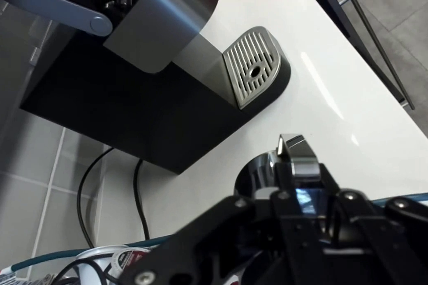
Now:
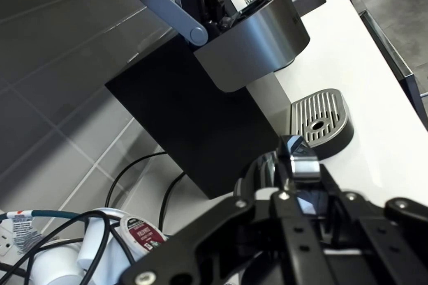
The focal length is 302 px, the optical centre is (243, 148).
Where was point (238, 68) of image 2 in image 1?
[157, 45]
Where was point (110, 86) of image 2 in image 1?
[26, 106]
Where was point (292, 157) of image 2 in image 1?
moved
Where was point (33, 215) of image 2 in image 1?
[13, 270]
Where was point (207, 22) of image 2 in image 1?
[104, 7]
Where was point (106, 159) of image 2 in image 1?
[58, 175]
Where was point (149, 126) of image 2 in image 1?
[88, 131]
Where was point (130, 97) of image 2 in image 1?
[55, 110]
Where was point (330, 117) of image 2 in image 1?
[264, 59]
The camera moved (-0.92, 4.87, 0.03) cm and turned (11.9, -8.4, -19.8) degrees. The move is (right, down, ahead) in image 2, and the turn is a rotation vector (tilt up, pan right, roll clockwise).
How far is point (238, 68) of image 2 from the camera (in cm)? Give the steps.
In image 1: (157, 45)
Lens distortion: small
Without the rotation = (157, 45) rotated by (-11.9, 8.4, 19.8) degrees = (232, 98)
Shift in y = 98 - 68 = 30 px
Pixels from centre = 98 - 148 = -50 px
Depth = (focal length · move down - pixels from centre · move ahead) / shift = (302 · 4.87 - (-50) · 0.03) / 30 = (1470.74 - (-1.5)) / 30 = 1472.24 / 30 = 49.1 cm
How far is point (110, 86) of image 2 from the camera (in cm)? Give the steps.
In image 1: (26, 106)
Lens distortion: small
Without the rotation = (26, 106) rotated by (-11.9, 8.4, 19.8) degrees = (105, 113)
Shift in y = 113 - 86 = 27 px
Pixels from centre = 113 - 148 = -35 px
Depth = (focal length · move down - pixels from centre · move ahead) / shift = (302 · 4.87 - (-35) · 0.03) / 27 = (1470.74 - (-1.05)) / 27 = 1471.79 / 27 = 54.5 cm
